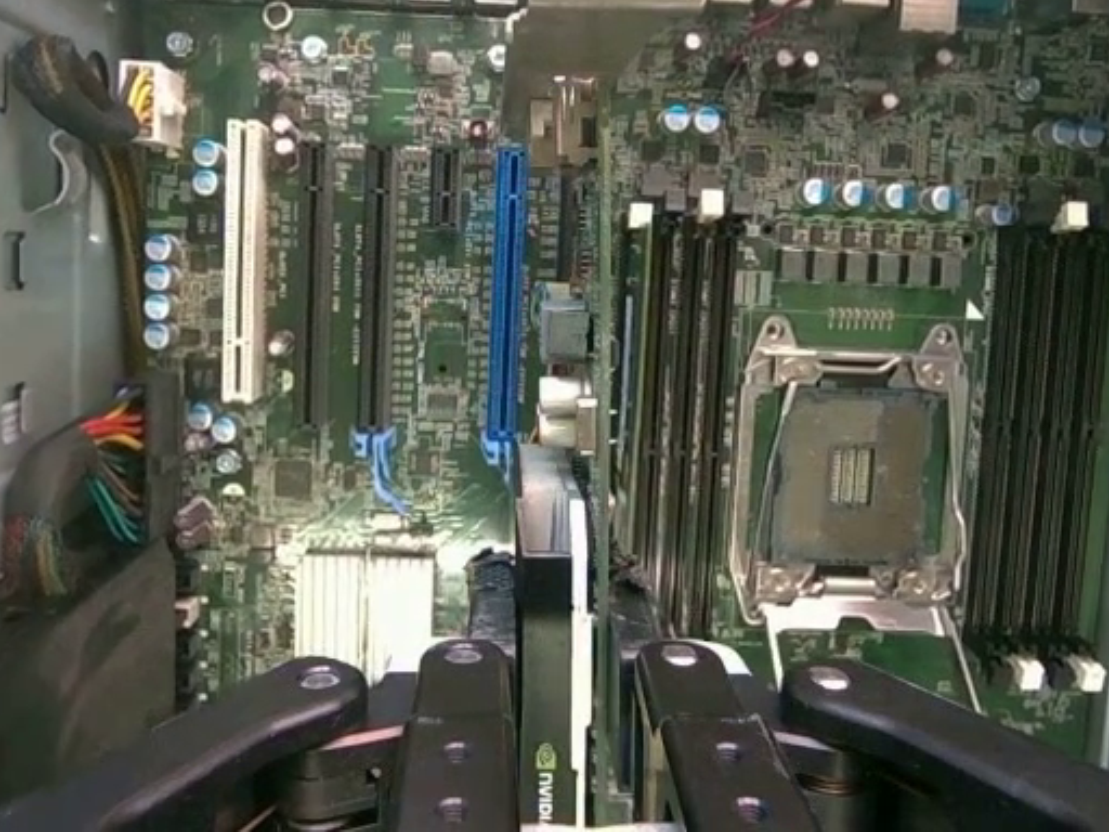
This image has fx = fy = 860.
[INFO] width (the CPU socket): 7.6 cm.
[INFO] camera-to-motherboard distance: 27.5 cm.
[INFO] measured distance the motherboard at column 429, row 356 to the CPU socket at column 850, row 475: 14.3 cm.
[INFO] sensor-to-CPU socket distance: 28.0 cm.
